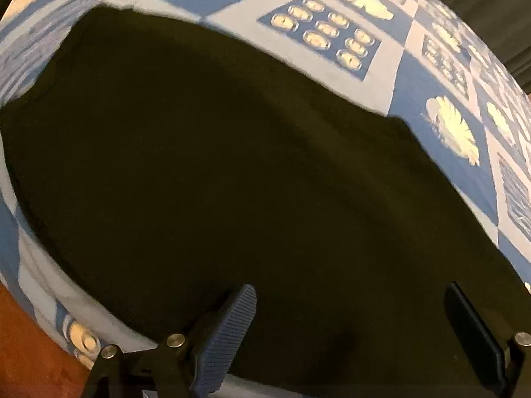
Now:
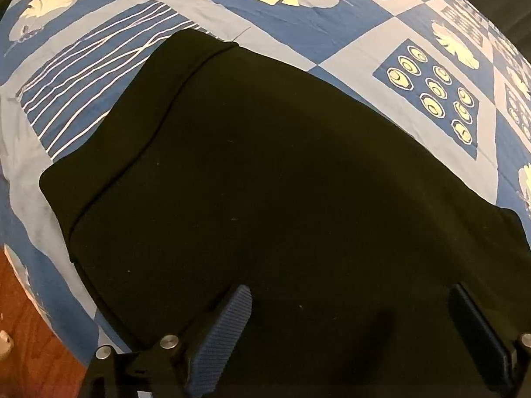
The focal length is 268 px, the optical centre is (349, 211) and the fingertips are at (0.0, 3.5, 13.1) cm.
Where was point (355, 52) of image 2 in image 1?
[244, 6]
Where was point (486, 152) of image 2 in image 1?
[381, 77]
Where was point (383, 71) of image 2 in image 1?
[268, 17]
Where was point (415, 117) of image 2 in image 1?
[293, 47]
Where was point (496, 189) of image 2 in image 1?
[389, 105]
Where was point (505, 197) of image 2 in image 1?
[401, 114]
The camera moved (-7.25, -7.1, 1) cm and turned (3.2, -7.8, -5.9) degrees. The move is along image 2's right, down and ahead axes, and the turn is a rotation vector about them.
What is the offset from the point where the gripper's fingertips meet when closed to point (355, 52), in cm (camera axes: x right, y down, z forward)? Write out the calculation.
Match in image 1: (244, 6)
Lens distortion: too large to triangulate
Depth ≈ 24.1 cm
Right of the camera ≈ 0.6 cm
Down from the camera ≈ -16.5 cm
From the fingertips = (right, down, depth) − fingertips = (0.6, -16.5, 24.1) − (0.0, 3.5, 13.1) = (0.6, -20.0, 11.0) cm
Would closing now pinch that exact spot? no
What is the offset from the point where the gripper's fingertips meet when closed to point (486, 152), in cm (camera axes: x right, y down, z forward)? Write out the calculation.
Match in image 1: (381, 77)
Lens distortion: too large to triangulate
Depth ≈ 29.6 cm
Right of the camera ≈ 17.0 cm
Down from the camera ≈ -7.4 cm
From the fingertips = (right, down, depth) − fingertips = (17.0, -7.4, 29.6) − (0.0, 3.5, 13.1) = (17.0, -10.9, 16.5) cm
Would closing now pinch that exact spot? no
